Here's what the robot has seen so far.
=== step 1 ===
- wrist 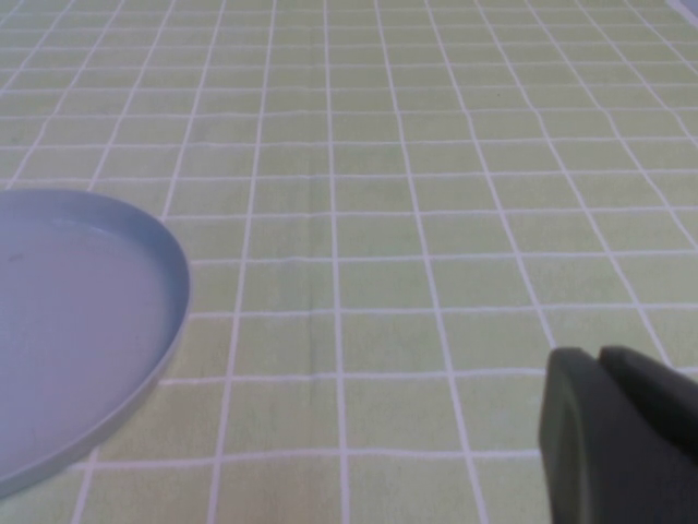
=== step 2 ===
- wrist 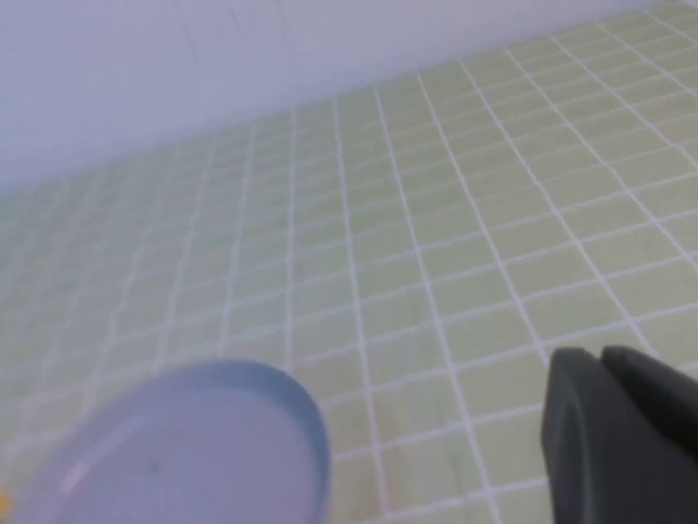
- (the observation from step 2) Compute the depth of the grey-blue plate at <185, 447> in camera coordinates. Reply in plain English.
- Relative to the camera, the grey-blue plate at <185, 447> sits at a depth of 15.3 inches.
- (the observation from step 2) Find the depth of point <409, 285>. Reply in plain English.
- The scene depth at point <409, 285> is 17.7 inches.
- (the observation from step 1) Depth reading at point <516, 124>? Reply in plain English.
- The z-distance from the camera to point <516, 124> is 18.8 inches.
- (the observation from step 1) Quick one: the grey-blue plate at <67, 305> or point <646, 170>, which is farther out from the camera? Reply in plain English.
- Given point <646, 170> and the grey-blue plate at <67, 305>, the farther one from the lens is point <646, 170>.
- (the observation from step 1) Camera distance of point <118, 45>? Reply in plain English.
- The z-distance from the camera to point <118, 45> is 22.6 inches.
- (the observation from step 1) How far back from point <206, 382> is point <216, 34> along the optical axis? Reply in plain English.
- Point <216, 34> is more remote from the camera than point <206, 382> by 11.8 inches.
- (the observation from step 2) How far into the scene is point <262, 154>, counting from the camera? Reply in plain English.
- Seen from the camera, point <262, 154> lies at a depth of 27.9 inches.
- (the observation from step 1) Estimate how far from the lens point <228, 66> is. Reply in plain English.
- The depth of point <228, 66> is 21.5 inches.
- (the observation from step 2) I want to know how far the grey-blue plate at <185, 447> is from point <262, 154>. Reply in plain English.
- Measured point to point, the grey-blue plate at <185, 447> and point <262, 154> are 15.5 inches apart.
